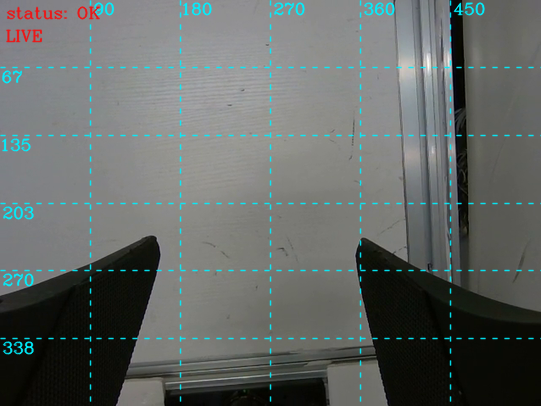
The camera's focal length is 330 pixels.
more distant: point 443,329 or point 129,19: point 129,19
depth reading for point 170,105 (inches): 14.9
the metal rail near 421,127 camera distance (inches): 15.4
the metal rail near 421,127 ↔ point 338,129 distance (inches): 4.0
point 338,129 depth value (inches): 14.9
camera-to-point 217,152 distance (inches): 15.1
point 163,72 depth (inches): 14.7
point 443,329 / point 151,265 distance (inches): 4.3
